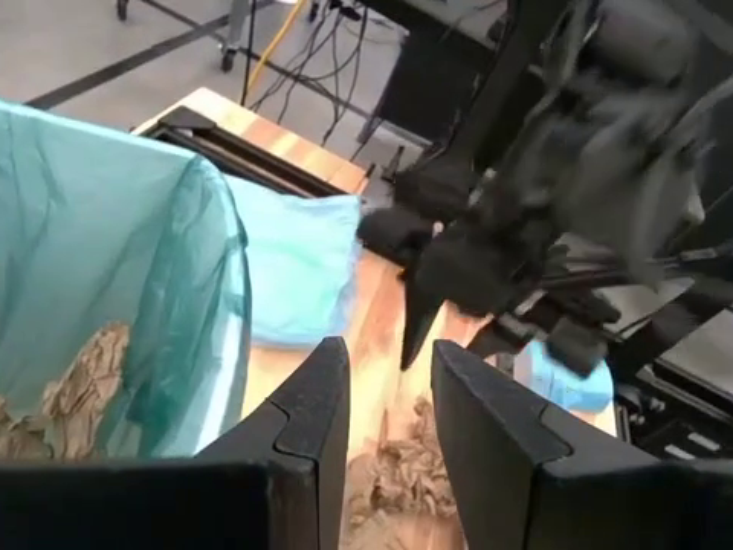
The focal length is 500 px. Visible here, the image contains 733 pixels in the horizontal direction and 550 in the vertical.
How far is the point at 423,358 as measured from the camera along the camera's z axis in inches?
23.97

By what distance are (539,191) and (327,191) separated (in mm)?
503

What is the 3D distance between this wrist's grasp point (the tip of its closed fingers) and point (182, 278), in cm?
16.1

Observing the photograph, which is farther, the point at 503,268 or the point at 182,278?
the point at 503,268

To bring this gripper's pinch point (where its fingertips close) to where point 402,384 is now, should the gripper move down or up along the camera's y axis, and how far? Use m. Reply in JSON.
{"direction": "down", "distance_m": 0.105}

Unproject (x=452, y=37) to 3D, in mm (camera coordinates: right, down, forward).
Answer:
(149, -410, 862)

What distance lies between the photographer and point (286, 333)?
1.714 ft

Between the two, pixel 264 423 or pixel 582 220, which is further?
pixel 582 220

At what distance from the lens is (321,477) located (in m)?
0.064

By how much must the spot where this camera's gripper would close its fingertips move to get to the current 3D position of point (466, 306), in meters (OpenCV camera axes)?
(0.053, -0.002, 0.189)

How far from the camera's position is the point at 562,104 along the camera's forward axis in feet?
0.917

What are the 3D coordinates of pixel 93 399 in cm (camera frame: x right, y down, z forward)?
(-15.8, 7.2, 28.0)

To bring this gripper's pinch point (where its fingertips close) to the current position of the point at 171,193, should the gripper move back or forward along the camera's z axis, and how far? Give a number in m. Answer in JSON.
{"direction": "forward", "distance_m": 0.151}

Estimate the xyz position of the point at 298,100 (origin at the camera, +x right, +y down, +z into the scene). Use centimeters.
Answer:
(-36.4, -93.4, 264.3)

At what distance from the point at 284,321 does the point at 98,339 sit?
25.2cm

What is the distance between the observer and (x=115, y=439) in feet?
0.937

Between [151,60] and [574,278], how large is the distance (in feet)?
8.051

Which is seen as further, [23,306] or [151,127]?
[151,127]

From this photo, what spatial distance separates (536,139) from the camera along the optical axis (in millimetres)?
284

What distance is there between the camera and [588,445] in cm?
6.3

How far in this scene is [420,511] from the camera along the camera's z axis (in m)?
0.474

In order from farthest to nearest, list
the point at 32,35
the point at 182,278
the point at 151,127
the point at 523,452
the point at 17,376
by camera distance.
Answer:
1. the point at 32,35
2. the point at 151,127
3. the point at 17,376
4. the point at 182,278
5. the point at 523,452

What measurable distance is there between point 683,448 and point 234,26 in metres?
2.575

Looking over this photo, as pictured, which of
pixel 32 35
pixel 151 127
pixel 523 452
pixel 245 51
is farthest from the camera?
pixel 245 51

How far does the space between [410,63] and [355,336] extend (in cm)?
222.5

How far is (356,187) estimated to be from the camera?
31.85 inches

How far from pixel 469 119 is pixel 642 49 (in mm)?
313
